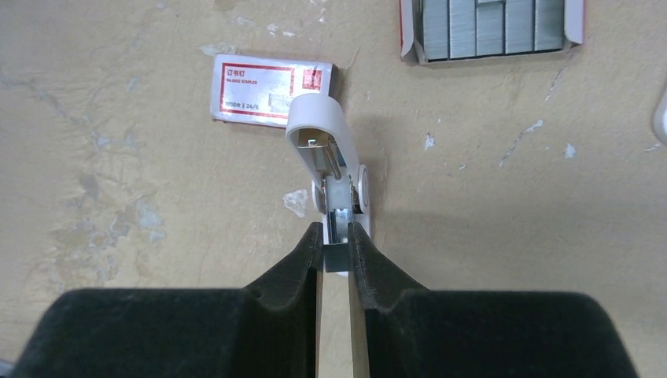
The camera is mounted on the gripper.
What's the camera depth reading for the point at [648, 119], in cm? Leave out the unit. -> 16.5
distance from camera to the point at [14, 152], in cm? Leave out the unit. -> 25.0
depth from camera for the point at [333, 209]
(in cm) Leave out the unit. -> 18.2
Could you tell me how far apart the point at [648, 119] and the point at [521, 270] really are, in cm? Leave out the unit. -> 9.6
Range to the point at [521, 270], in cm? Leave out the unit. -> 18.9
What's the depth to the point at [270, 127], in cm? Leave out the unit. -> 20.4
